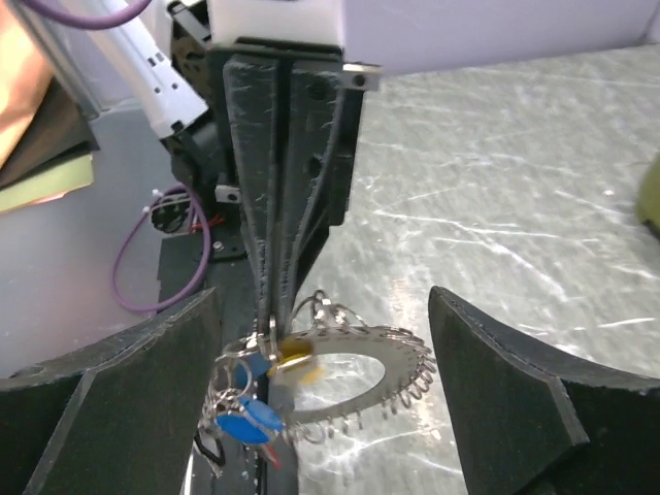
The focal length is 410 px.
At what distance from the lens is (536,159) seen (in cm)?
58.1

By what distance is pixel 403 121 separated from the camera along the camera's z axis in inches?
25.63

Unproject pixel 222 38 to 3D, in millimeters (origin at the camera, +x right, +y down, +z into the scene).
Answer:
(-50, -90, 176)

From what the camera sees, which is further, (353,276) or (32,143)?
(32,143)

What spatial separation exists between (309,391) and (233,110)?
317mm

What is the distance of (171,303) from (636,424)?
0.49 m

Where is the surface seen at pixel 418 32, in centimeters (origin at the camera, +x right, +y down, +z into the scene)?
(14.0, -37.1, 70.2)

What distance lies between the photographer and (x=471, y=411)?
99mm

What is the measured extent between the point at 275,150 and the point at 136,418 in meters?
0.13

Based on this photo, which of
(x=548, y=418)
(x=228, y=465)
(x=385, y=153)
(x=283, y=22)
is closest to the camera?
(x=548, y=418)

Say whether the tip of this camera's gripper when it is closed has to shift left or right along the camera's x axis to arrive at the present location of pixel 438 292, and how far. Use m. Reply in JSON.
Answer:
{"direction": "right", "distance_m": 0.040}

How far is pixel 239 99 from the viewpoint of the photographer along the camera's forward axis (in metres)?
0.17

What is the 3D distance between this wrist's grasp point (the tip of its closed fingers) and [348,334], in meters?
0.05

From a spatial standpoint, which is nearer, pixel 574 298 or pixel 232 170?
pixel 232 170

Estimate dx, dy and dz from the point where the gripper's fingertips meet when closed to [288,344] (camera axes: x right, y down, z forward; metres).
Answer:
(-0.018, 0.029, 0.044)

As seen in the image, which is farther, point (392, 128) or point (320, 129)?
point (392, 128)

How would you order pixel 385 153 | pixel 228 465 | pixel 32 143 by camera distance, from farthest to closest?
pixel 32 143 > pixel 385 153 > pixel 228 465

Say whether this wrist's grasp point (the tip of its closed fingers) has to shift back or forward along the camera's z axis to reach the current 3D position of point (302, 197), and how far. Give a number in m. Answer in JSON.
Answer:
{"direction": "forward", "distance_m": 0.038}

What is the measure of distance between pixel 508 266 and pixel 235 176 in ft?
1.21

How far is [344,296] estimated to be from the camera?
18.71 inches

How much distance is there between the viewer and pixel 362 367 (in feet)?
1.39

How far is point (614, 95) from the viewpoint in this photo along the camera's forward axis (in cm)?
65.5

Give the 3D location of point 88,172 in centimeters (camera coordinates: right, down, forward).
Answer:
(-38.7, -11.3, 62.3)

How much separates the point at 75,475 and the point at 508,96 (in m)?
0.74

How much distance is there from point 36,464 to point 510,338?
9.3 centimetres

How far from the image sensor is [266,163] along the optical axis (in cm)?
18.4

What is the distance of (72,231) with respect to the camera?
55.9 centimetres
